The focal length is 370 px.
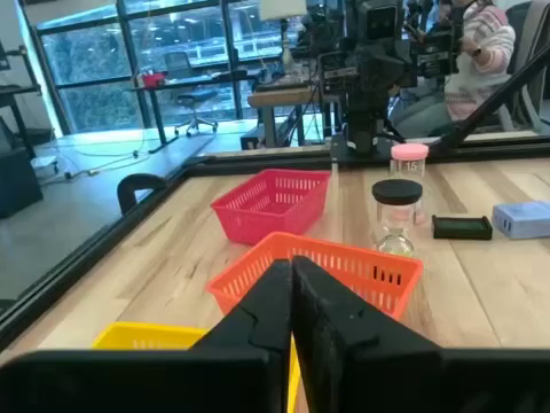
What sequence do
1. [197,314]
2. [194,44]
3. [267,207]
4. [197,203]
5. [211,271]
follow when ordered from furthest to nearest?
[194,44] → [197,203] → [267,207] → [211,271] → [197,314]

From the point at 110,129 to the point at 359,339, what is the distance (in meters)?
5.25

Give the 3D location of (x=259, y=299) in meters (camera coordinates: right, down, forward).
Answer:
(-0.003, 0.019, 0.076)

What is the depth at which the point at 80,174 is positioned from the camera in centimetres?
406.6

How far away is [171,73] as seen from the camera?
4.36 metres

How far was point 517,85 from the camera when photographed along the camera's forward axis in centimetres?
63.5

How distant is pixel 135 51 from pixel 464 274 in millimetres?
4710

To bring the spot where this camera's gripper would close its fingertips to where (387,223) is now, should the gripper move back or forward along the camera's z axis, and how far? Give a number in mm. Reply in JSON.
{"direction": "forward", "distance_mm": 256}

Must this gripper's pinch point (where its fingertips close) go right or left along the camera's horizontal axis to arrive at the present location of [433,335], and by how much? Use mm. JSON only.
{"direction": "right", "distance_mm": 128}

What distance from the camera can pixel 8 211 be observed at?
324.4cm

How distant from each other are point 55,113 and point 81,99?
0.41 m

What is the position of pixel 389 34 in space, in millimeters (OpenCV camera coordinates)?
(161, -244, 534)

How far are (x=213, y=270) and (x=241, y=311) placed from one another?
387mm

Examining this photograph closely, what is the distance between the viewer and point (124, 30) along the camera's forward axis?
13.870 feet

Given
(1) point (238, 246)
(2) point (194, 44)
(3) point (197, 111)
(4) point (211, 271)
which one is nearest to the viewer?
(4) point (211, 271)

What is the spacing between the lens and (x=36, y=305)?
39.5 cm

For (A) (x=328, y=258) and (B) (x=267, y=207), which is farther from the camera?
(B) (x=267, y=207)

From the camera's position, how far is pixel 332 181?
2.220 feet

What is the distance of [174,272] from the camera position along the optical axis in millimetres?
451

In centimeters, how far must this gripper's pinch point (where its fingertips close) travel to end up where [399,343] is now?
5.2

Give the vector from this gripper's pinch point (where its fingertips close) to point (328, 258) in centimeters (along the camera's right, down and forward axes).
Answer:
(4.5, 3.0, 24.7)

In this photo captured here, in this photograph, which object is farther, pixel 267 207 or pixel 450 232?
pixel 267 207

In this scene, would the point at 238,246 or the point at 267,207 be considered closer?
the point at 238,246

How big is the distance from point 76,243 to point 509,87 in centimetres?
271.0

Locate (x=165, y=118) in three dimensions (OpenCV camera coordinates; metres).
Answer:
(-1.403, -1.120, 4.693)

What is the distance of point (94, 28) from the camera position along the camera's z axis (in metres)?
4.25

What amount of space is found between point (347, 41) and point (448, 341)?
16.76 inches
